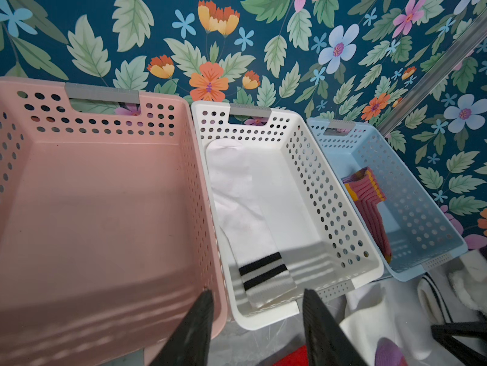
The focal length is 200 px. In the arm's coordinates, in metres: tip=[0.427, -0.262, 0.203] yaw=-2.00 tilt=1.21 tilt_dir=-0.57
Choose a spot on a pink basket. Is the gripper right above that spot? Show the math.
Pink basket: pixel (99, 260)
Where the gripper would land: (205, 343)
Gap right in the image ≈ -0.131 m
Gap up in the image ≈ 0.068 m
Image right, in the arm's axes = (cos(yaw), sin(yaw)) = (cos(-2.00), sin(-2.00)) = (-0.416, -0.909)
Image up, in the arm's axes = (-sin(yaw), cos(yaw)) = (0.909, -0.416)
Move = gap right × image right + gap up × image up = -0.131 × (-0.416, -0.909) + 0.068 × (0.909, -0.416) = (0.116, 0.091) m
Goal = tip + move = (0.427, -0.262) + (0.116, 0.091) = (0.543, -0.171) m
Distance to move = √(0.116² + 0.091²) = 0.147 m
Lined up (within 0.02 m)? 0.147 ≥ 0.02, so no
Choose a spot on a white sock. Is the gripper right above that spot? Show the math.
White sock: pixel (266, 278)
Where the gripper would land: (205, 343)
Gap right in the image ≈ 0.070 m
Gap up in the image ≈ 0.068 m
Image right, in the arm's axes = (cos(yaw), sin(yaw)) = (cos(-2.00), sin(-2.00)) = (-0.416, -0.909)
Image up, in the arm's axes = (-sin(yaw), cos(yaw)) = (0.909, -0.416)
Move = gap right × image right + gap up × image up = 0.070 × (-0.416, -0.909) + 0.068 × (0.909, -0.416) = (0.033, -0.092) m
Goal = tip + move = (0.427, -0.262) + (0.033, -0.092) = (0.460, -0.354) m
Distance to move = √(0.033² + (-0.092)²) = 0.098 m
Lined up (within 0.02 m)? 0.098 ≥ 0.02, so no
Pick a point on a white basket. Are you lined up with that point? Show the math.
White basket: pixel (325, 244)
Where the gripper would land: (205, 343)
Gap right in the image ≈ 0.178 m
Gap up in the image ≈ 0.132 m
Image right, in the arm's axes = (cos(yaw), sin(yaw)) = (cos(-2.00), sin(-2.00)) = (-0.416, -0.909)
Image up, in the arm's axes = (-sin(yaw), cos(yaw)) = (0.909, -0.416)
Move = gap right × image right + gap up × image up = 0.178 × (-0.416, -0.909) + 0.132 × (0.909, -0.416) = (0.046, -0.217) m
Goal = tip + move = (0.427, -0.262) + (0.046, -0.217) = (0.473, -0.479) m
Distance to move = √(0.046² + (-0.217)²) = 0.222 m
Lined up (within 0.02 m)? 0.222 ≥ 0.02, so no
